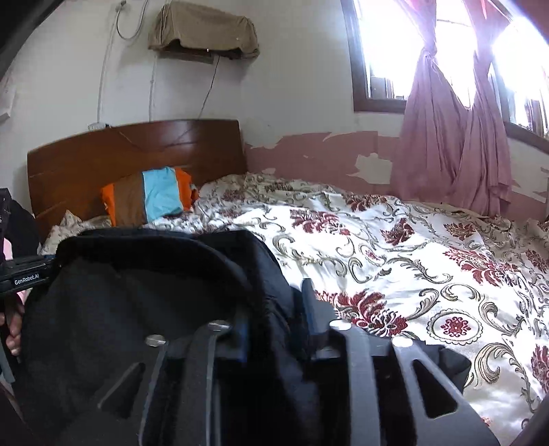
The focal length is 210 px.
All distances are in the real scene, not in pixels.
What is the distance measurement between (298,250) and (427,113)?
2.945ft

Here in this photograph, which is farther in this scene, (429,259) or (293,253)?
(293,253)

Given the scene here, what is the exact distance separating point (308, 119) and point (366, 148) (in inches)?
15.53

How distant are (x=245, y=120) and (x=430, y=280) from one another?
152.6 cm

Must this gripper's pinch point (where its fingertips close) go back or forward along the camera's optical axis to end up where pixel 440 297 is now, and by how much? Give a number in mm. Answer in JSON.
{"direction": "forward", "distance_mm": 99}

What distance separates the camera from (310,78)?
3.345ft

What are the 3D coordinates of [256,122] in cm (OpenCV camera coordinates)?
(-13.9, -77.4, 136.0)

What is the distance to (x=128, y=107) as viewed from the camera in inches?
32.21

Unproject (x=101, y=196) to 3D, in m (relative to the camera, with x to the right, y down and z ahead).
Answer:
(-0.821, -0.166, 0.731)

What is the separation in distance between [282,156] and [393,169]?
0.713 metres

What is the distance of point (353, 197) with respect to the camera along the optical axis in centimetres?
80.1

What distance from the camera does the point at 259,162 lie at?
4.792ft

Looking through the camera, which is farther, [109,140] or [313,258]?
[109,140]

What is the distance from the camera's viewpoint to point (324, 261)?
1.354 ft

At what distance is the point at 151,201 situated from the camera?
82.8 centimetres

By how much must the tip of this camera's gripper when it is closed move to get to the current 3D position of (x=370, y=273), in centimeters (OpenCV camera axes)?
(18.8, 4.8, 25.9)

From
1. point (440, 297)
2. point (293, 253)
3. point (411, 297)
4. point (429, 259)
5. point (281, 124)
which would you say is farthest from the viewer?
point (281, 124)

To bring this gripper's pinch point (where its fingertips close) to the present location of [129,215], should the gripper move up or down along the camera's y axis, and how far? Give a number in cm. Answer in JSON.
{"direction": "up", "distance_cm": 10.2}

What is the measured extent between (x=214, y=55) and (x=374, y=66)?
109.1cm

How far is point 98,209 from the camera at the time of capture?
76.2 centimetres

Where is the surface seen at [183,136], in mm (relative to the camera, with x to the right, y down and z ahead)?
(-549, -565, 1083)

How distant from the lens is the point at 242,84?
131.0cm

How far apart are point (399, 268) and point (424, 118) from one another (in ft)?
2.643

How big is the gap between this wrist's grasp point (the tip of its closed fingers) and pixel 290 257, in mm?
289

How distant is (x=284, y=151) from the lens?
1.311 meters

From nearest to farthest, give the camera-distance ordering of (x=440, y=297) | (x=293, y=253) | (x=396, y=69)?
(x=440, y=297)
(x=293, y=253)
(x=396, y=69)

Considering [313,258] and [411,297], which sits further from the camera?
[313,258]
